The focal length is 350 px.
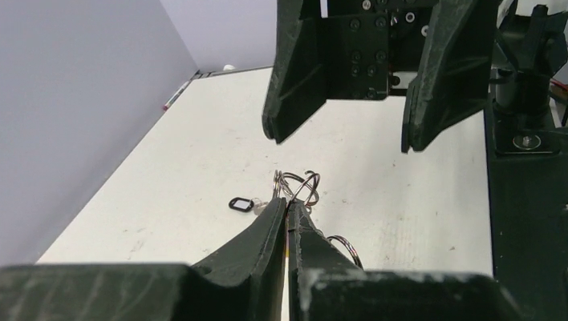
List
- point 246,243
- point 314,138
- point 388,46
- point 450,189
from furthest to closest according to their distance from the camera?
point 314,138, point 450,189, point 388,46, point 246,243

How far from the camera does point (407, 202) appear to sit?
1.421 ft

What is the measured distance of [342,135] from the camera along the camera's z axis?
0.58m

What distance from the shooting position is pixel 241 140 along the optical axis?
67.0 cm

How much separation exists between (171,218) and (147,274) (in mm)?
574

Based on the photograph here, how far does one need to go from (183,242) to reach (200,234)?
0.03 meters

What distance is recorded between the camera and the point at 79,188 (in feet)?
2.40

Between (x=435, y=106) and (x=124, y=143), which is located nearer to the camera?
(x=435, y=106)

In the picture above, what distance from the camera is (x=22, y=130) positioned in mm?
638

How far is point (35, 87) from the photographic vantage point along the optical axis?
0.65m

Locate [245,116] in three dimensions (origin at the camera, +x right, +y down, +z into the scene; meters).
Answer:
(-0.078, -0.091, 0.729)

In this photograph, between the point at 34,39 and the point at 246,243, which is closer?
the point at 246,243

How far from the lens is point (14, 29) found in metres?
0.62

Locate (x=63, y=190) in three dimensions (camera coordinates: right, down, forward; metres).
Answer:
(-0.437, 0.059, 0.705)

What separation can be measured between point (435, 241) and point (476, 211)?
6.2 cm

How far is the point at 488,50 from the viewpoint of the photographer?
164mm

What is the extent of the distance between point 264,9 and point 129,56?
1.106 ft

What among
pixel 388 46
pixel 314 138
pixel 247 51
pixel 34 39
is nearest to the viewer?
pixel 388 46

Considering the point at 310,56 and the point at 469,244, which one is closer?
the point at 310,56

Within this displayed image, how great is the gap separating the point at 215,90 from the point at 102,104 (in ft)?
0.83

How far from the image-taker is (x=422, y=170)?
0.46m

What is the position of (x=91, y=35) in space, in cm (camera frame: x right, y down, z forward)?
(-40.5, -26.3, 74.9)

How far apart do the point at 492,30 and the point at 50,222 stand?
777mm
